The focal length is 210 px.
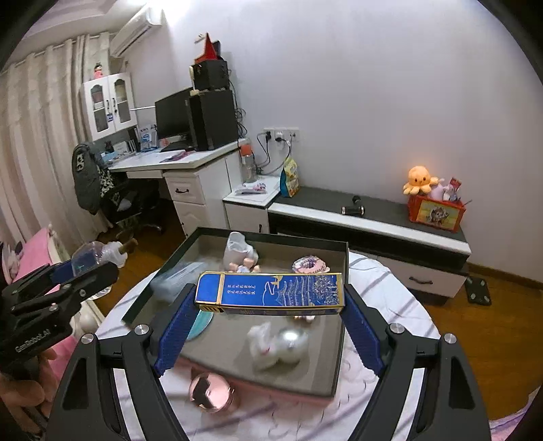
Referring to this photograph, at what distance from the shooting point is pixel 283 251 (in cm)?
35.5

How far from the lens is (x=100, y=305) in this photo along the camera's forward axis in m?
1.12

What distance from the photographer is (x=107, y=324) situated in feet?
0.87

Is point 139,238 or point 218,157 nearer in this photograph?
point 218,157

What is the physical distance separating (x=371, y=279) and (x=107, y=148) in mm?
2558

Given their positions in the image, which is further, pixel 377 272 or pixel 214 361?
pixel 377 272

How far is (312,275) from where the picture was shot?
10.6 centimetres

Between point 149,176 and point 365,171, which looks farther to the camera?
point 149,176

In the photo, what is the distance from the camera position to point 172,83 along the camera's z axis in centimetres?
135.2

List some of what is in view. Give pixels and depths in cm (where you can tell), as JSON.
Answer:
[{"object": "tray", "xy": [341, 326]}, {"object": "blue box", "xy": [272, 294], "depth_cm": 10.2}]

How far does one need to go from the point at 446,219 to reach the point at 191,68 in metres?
1.68

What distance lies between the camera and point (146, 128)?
5.737 ft

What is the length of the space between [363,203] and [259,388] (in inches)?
45.86

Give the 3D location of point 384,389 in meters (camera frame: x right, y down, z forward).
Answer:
(0.034, 0.046, 0.041)

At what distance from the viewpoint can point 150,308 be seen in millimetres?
272

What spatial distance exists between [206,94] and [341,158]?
0.90 meters

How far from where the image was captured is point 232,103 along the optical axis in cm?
116.4

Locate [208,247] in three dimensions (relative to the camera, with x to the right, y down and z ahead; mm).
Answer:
(-117, 28, 401)
